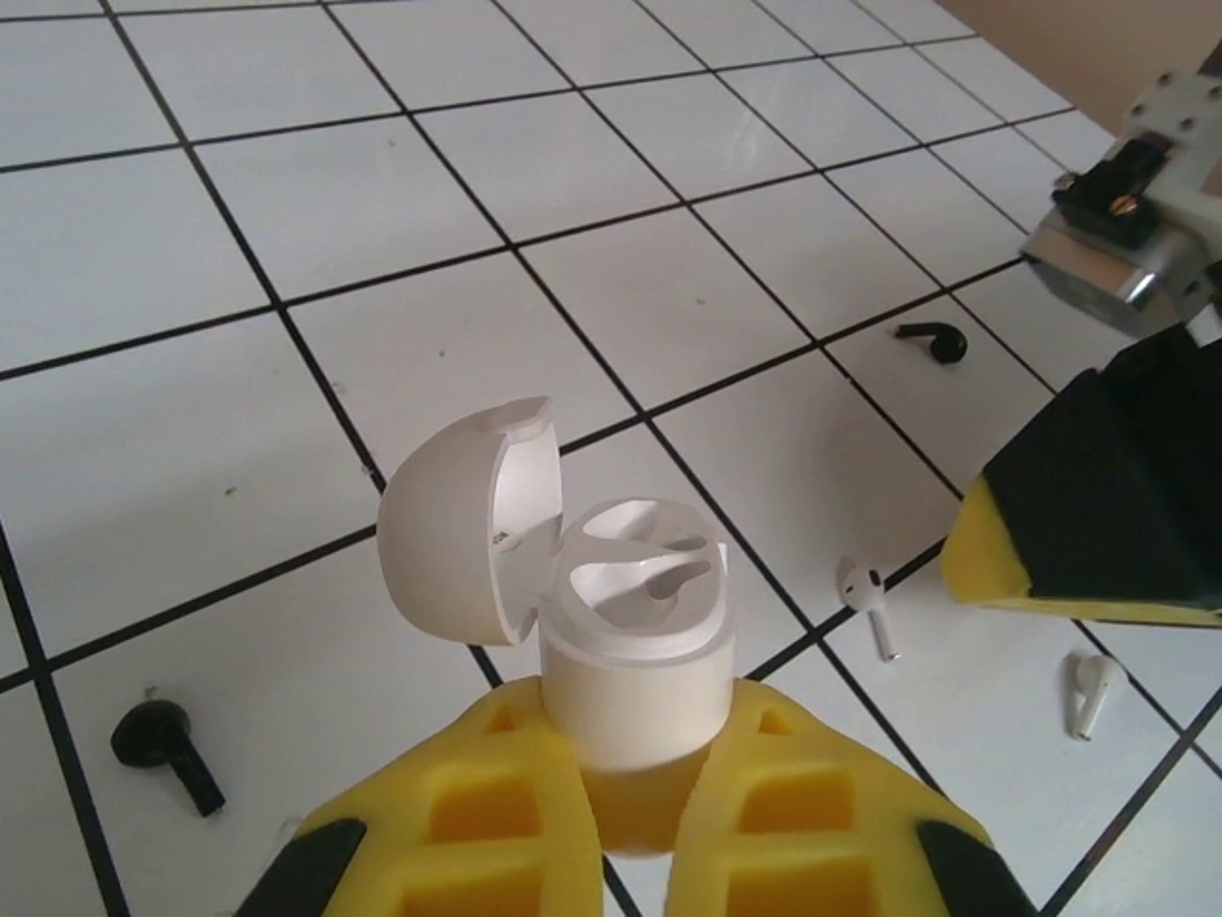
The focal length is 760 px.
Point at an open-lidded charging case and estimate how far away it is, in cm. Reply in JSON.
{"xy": [625, 597], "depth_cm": 8.5}
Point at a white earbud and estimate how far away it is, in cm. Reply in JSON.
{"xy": [1100, 677], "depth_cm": 25.5}
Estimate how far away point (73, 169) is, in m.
0.289
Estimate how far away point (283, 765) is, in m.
0.192
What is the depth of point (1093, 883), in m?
0.226
